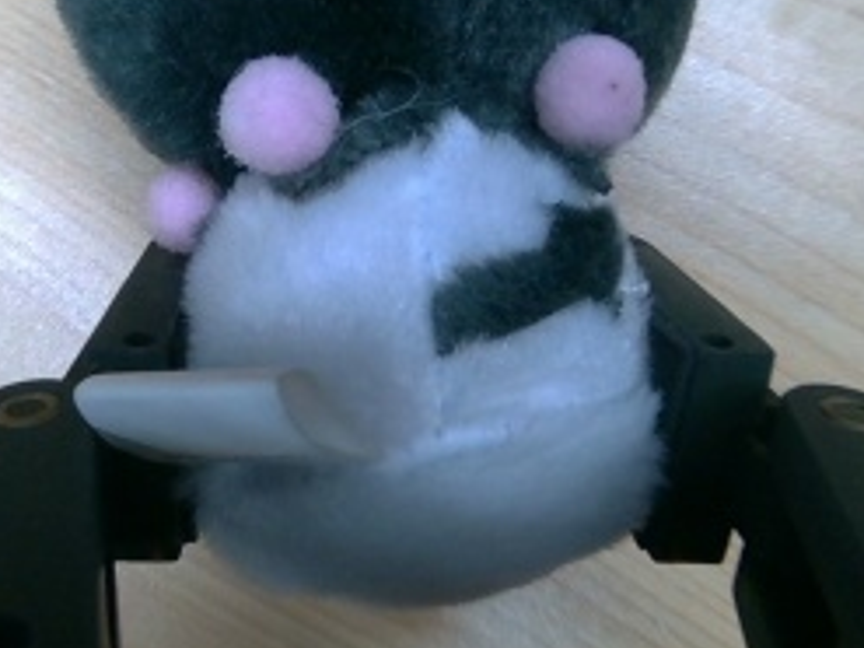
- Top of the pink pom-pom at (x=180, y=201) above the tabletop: 20 millimeters
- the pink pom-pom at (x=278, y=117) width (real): 12 millimeters
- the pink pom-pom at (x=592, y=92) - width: 11 millimeters
